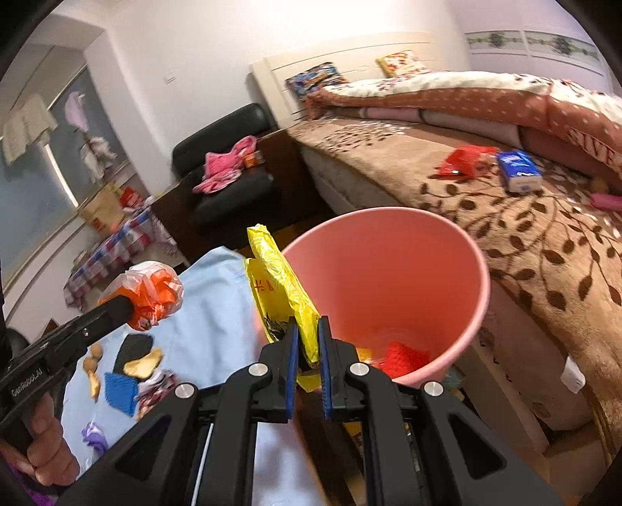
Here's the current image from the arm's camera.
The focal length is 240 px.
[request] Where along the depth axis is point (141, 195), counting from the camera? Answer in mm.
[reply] Estimated at 1693 mm.
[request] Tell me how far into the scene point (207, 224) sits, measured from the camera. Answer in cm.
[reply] Roughly 126.4 cm.
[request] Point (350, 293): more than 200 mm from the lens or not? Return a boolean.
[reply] true
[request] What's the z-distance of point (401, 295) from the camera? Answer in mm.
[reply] Somewhere near 328 mm.
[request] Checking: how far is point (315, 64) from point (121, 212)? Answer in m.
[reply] The distance is about 1.909 m.
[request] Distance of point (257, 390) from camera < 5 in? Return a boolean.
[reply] true
